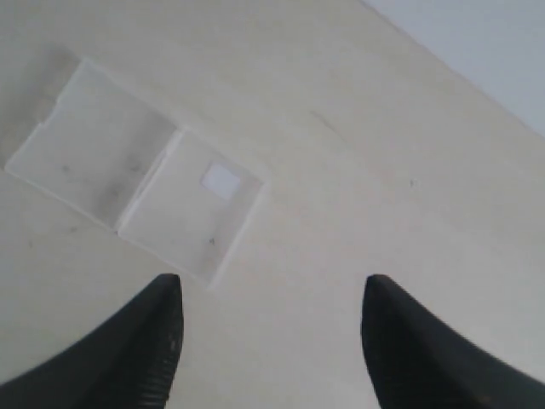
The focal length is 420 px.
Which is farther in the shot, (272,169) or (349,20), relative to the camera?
(349,20)

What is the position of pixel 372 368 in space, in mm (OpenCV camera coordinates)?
(26, 47, 110)

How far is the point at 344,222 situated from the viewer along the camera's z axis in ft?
1.406

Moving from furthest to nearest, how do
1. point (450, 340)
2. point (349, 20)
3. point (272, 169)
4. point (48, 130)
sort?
point (349, 20)
point (272, 169)
point (48, 130)
point (450, 340)

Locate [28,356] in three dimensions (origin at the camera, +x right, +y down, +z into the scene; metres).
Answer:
(-0.191, 0.132, 0.333)

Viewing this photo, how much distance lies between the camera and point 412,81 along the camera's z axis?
47.8 centimetres

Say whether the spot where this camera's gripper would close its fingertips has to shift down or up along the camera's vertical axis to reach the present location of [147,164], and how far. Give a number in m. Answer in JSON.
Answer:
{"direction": "up", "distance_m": 0.055}

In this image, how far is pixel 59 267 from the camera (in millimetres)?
349

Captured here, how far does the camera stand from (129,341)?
0.266 feet

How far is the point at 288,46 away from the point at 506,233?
32.4 centimetres

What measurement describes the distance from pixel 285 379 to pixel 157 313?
0.331m

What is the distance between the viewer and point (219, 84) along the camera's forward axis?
0.410m

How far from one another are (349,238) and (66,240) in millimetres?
261

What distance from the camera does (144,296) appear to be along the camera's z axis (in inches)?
3.94

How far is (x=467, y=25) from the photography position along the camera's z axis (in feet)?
1.335

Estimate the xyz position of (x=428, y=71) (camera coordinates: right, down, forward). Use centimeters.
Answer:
(18.1, -13.4, 48.5)

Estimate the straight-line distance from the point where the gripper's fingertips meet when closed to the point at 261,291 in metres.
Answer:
0.281

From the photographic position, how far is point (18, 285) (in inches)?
13.31

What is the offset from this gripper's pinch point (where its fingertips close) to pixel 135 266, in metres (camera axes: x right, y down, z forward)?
(-0.119, 0.034, 0.245)

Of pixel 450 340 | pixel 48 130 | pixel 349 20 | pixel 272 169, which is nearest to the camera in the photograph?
pixel 450 340

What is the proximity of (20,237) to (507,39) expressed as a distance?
0.465 m

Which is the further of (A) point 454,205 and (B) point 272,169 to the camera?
(A) point 454,205

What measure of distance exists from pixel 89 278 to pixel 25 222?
0.223 ft

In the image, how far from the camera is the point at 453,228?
465 mm

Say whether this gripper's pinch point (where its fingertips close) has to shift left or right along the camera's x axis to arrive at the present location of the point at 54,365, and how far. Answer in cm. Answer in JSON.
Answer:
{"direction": "left", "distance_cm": 3.9}

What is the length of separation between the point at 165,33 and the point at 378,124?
0.237 m

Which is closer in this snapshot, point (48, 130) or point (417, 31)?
point (48, 130)
